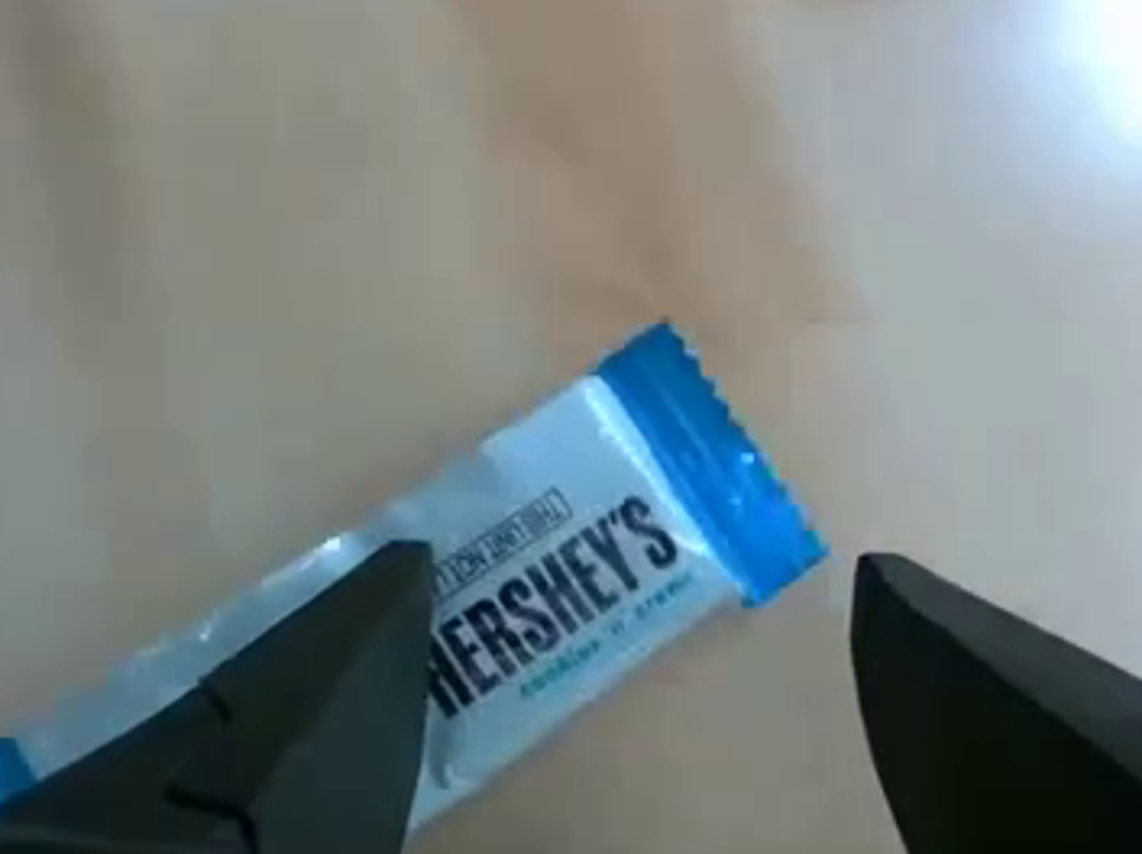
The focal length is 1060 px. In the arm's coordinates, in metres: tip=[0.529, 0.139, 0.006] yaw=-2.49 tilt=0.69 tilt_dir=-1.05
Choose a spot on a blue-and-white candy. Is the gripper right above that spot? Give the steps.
Blue-and-white candy: pixel (506, 619)
Going straight down, the gripper lands at: (669, 613)
Gap right in the image ≈ -0.016 m
Gap up in the image ≈ -0.001 m
Image right, in the arm's axes = (cos(yaw), sin(yaw)) = (cos(-2.49), sin(-2.49)) = (-0.795, -0.606)
Image up, in the arm's axes = (-sin(yaw), cos(yaw)) = (0.606, -0.795)
Move = gap right * image right + gap up * image up = -0.016 * (-0.795, -0.606) + (-0.001) * (0.606, -0.795) = (0.012, 0.010) m
New position = tip + move = (0.529, 0.139) + (0.012, 0.010) = (0.541, 0.149) m
Distance to move = sqrt(0.012^2 + 0.010^2) = 0.016 m
Lined up (within 0.02 m)? 0.016 < 0.02, so yes
